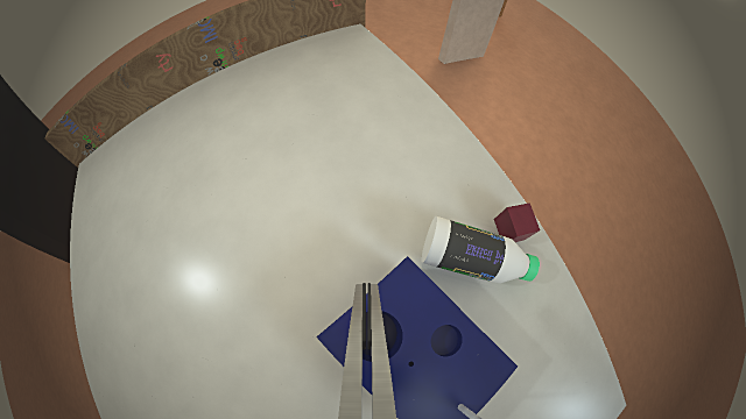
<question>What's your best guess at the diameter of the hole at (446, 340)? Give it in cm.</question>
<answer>3</answer>
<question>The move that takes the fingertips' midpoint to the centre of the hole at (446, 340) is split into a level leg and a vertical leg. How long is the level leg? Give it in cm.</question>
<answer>8</answer>
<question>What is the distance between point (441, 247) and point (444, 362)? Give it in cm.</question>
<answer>11</answer>
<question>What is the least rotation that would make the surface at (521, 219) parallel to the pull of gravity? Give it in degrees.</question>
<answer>90</answer>
